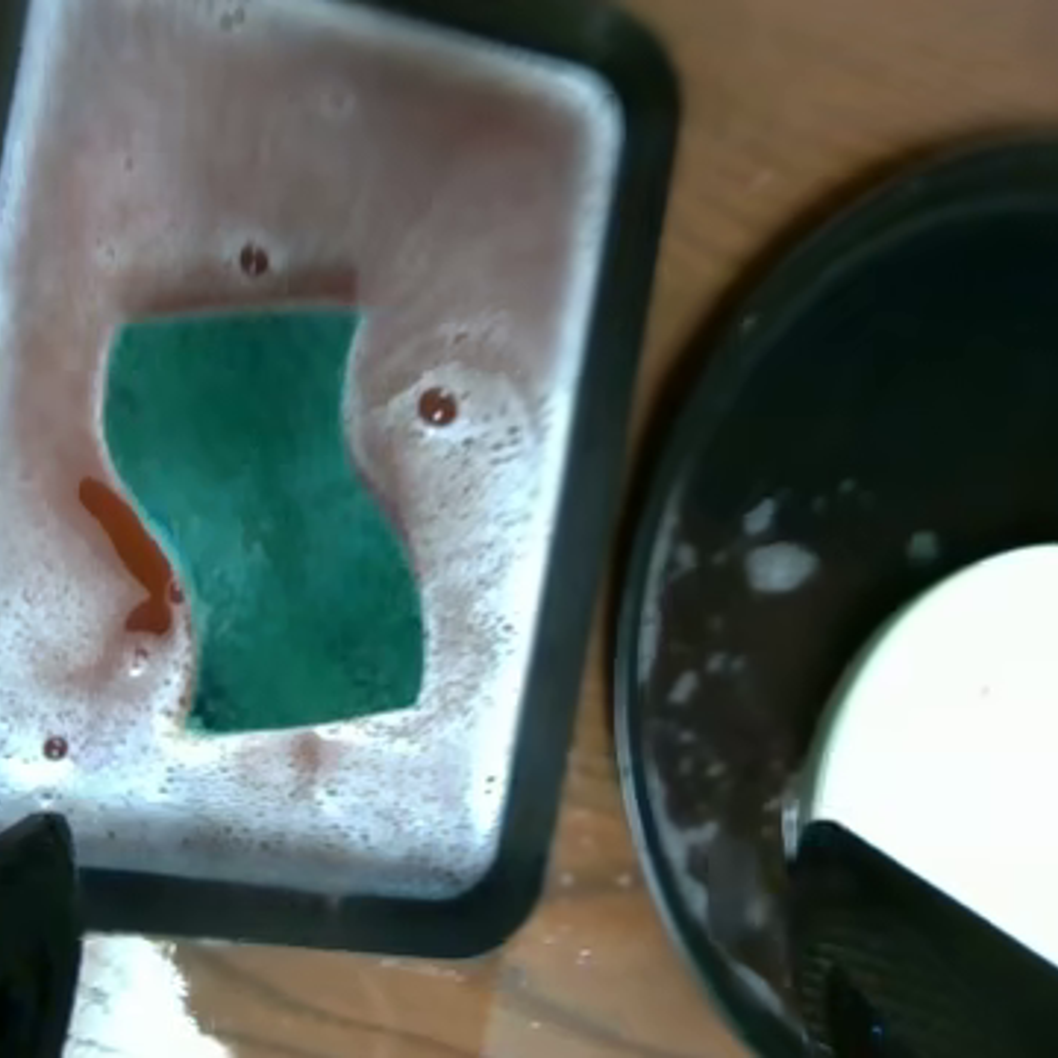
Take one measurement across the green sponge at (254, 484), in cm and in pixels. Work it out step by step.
Actual size ≈ 11.3 cm
Edge pixels: (217, 315), (308, 725)
Size in the image = √((308 - 217)² + (725 - 315)²) = 420 px
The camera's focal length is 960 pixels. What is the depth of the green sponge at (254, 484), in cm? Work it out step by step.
Distance = focal length · actual size / size in the image = 960 · 11.3 / 420 = 25.8 cm
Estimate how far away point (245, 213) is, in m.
0.27
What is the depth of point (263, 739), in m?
0.28
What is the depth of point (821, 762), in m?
0.32
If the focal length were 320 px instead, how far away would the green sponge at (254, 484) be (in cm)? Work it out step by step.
Distance = focal length · actual size / size in the image = 320 · 11.3 / 420 = 8.6 cm
